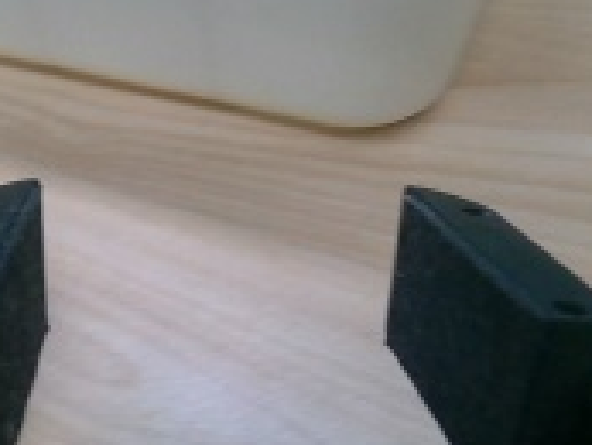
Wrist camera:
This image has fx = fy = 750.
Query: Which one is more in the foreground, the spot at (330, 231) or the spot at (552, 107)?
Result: spot at (330, 231)
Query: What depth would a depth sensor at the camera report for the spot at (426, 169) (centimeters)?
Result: 19.3
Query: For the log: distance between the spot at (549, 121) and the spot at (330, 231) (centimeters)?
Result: 6.8
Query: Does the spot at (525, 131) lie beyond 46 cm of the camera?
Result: No
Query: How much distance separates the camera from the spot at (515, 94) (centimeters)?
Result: 21.3
